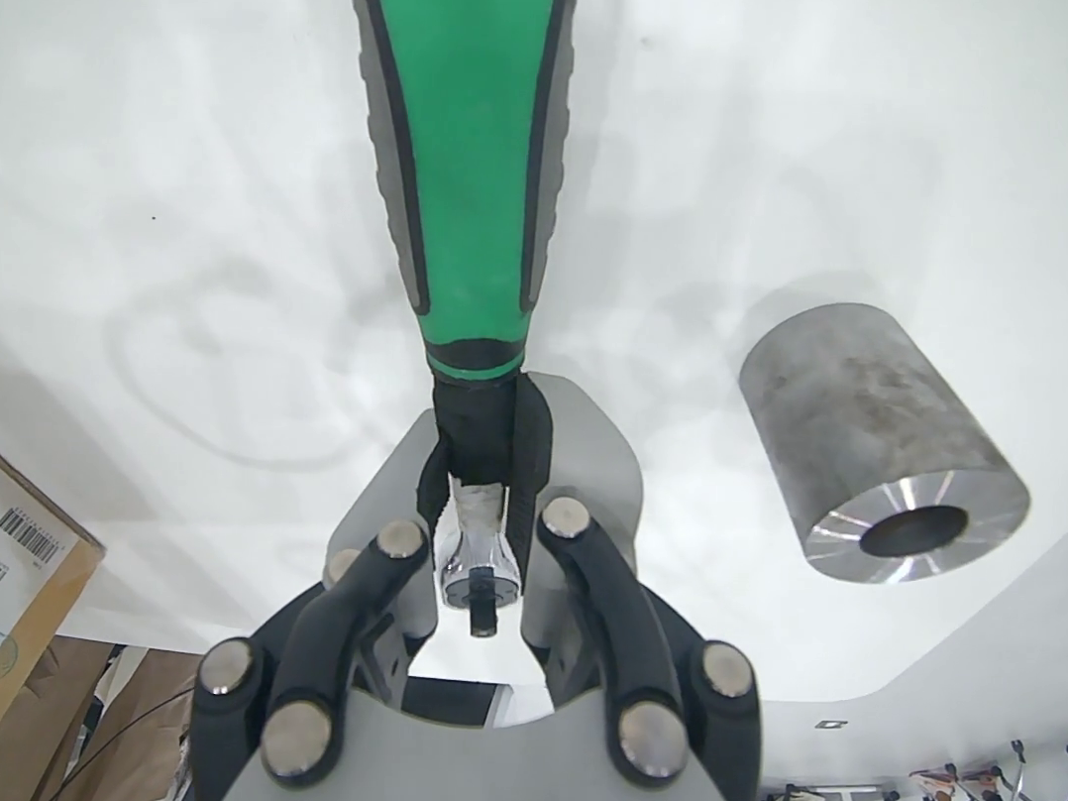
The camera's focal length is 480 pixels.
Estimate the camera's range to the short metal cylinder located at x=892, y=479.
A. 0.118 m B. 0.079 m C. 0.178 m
B

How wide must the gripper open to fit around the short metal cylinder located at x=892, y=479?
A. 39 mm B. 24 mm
A

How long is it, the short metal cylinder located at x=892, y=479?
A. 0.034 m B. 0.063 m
B

